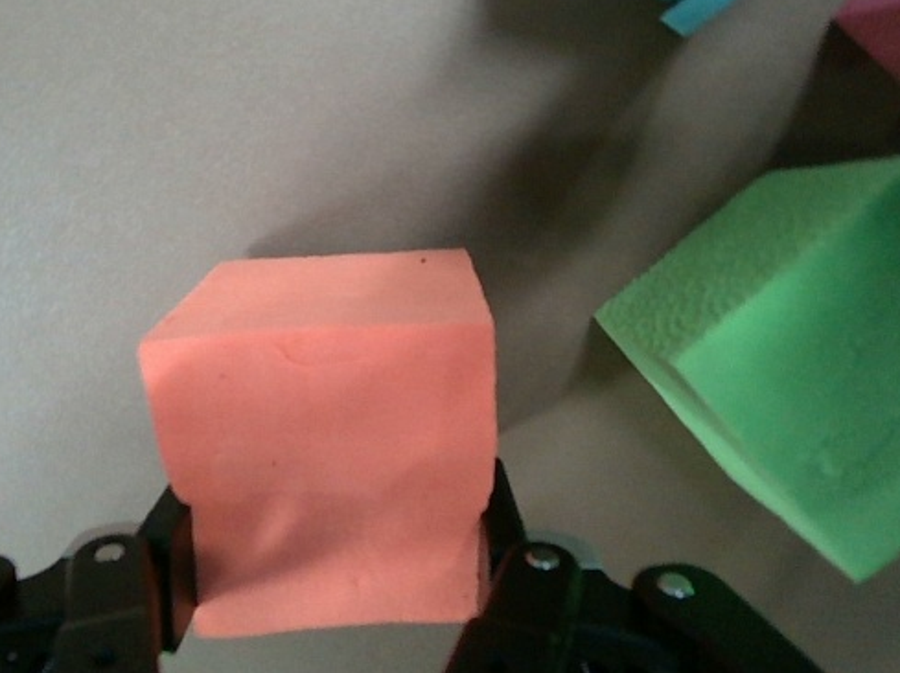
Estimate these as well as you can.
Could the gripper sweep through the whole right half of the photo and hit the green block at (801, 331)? yes
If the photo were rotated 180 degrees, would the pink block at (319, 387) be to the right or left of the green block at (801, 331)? right
